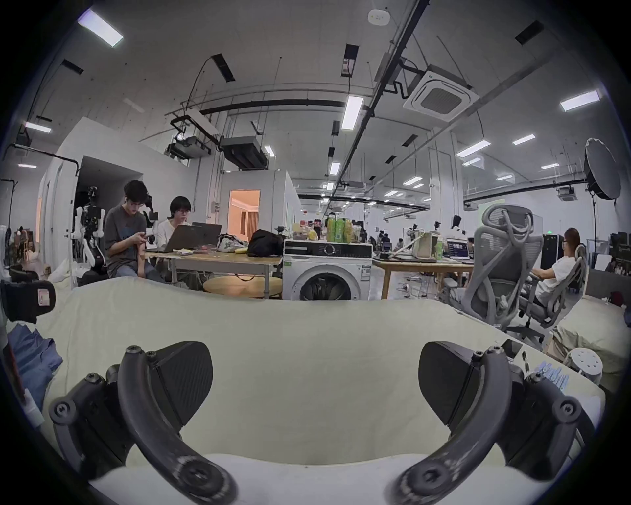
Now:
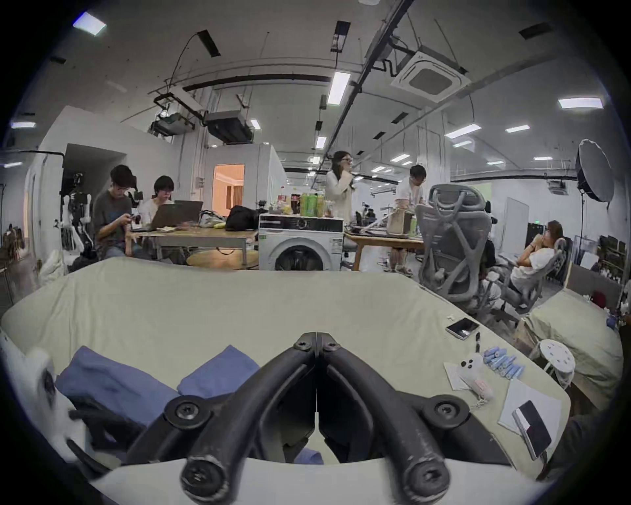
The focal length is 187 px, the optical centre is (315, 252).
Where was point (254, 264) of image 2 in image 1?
[276, 292]
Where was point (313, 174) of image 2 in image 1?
[326, 200]
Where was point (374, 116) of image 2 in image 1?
[385, 141]
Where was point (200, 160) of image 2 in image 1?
[216, 184]
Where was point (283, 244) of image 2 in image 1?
[309, 271]
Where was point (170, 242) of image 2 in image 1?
[187, 265]
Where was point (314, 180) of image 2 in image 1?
[327, 206]
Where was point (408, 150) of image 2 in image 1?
[421, 172]
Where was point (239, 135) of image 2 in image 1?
[254, 161]
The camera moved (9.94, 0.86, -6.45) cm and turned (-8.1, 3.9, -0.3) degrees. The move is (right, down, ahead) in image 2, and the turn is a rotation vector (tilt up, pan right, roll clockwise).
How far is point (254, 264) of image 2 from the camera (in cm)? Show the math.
In image 1: (276, 292)
Lens distortion: small
With the camera's turn undone = (276, 292) rotated by (8.1, -3.9, 0.3) degrees = (263, 265)
Parallax in x = 263 - 254 = 9 px, too small to triangulate
Estimated depth ≈ 132.9 cm
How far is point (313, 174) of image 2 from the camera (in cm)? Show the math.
In image 1: (326, 200)
Lens distortion: small
With the camera's turn undone = (326, 200) rotated by (8.1, -3.9, 0.3) degrees = (314, 170)
Parallax in y = 170 - 174 = -4 px, too small to triangulate
Estimated depth ≈ 766.2 cm
